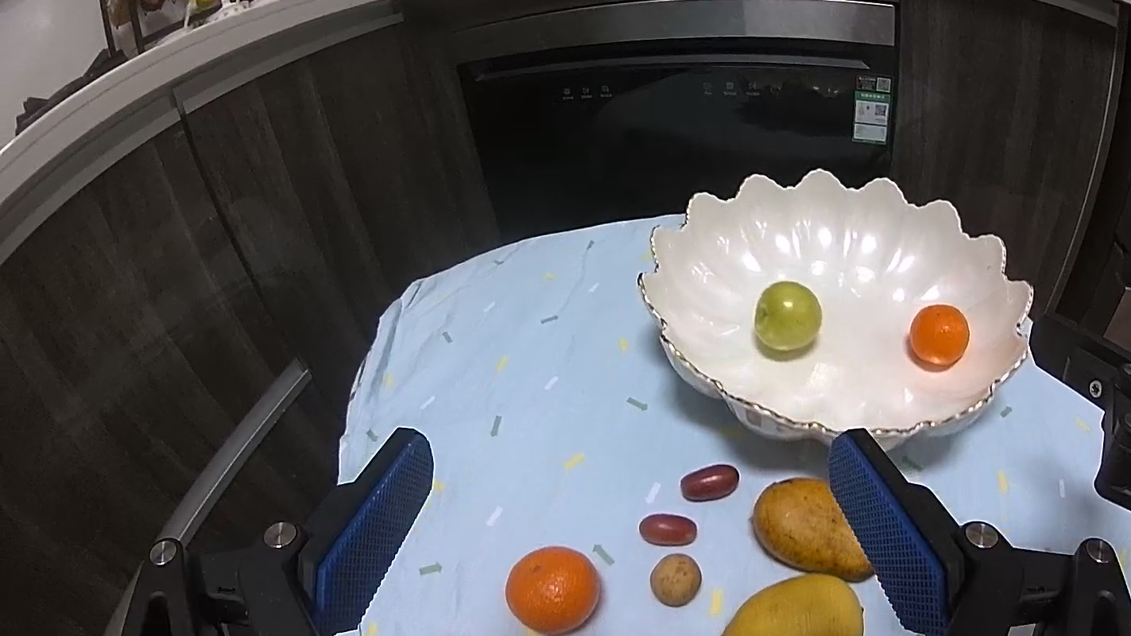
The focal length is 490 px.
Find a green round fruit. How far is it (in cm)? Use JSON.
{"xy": [788, 311], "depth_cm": 31.2}
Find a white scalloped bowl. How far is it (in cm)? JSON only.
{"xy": [876, 257], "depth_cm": 38.9}
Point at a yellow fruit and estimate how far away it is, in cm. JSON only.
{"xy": [801, 627], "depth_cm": 15.4}
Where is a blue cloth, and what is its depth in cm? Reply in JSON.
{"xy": [523, 358], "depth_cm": 37.1}
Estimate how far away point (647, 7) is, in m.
0.51
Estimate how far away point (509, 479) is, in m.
0.28
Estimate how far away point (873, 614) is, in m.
0.18
